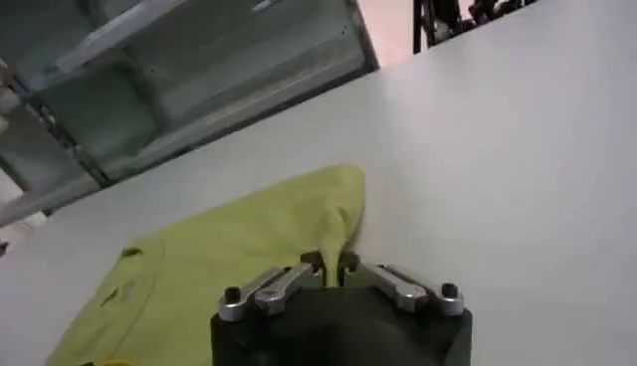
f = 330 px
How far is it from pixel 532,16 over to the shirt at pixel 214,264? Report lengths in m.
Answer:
0.496
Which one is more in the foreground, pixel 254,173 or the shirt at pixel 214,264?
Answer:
shirt at pixel 214,264
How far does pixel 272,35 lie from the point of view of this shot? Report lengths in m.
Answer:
1.252
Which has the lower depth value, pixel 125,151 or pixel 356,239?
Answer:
pixel 356,239
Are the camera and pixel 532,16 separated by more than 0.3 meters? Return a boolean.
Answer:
True
